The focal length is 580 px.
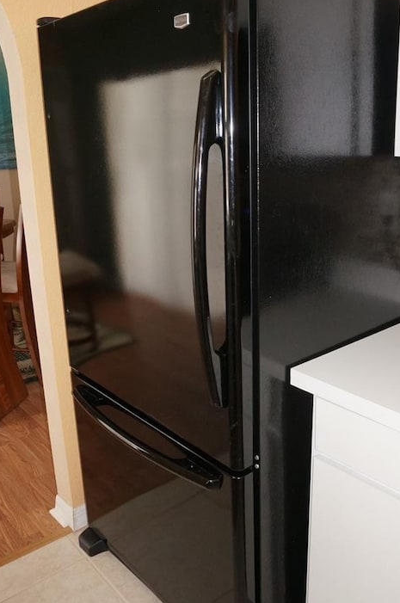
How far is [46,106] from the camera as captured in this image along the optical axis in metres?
1.69

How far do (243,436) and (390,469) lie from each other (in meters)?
0.33

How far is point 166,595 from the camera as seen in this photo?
1.80 m

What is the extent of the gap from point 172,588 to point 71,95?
4.74 ft

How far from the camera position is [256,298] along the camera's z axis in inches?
50.9

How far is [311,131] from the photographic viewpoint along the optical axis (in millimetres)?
1316

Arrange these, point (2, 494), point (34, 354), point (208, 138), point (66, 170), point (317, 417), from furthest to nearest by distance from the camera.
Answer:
1. point (34, 354)
2. point (2, 494)
3. point (66, 170)
4. point (317, 417)
5. point (208, 138)

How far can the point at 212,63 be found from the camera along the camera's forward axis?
3.75 feet

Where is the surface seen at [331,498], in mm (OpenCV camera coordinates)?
(321, 479, 1438)

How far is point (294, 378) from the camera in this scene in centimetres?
142

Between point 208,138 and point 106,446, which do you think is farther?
point 106,446

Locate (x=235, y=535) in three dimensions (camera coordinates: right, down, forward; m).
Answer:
(0.09, 0.57, 1.45)

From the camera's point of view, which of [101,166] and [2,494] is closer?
[101,166]

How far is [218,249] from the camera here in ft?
4.09

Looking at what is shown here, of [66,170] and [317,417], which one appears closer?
[317,417]

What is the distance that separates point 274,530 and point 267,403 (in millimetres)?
362

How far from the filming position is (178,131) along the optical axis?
1252mm

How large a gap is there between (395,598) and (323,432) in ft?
1.29

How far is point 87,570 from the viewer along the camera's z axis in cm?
205

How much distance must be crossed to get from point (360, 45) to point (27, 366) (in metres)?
2.99

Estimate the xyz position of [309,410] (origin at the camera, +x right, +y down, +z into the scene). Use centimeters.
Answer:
(28, 28, 153)

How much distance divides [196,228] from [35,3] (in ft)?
3.33

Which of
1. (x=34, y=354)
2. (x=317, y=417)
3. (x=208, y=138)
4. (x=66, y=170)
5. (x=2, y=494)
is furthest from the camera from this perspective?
(x=34, y=354)
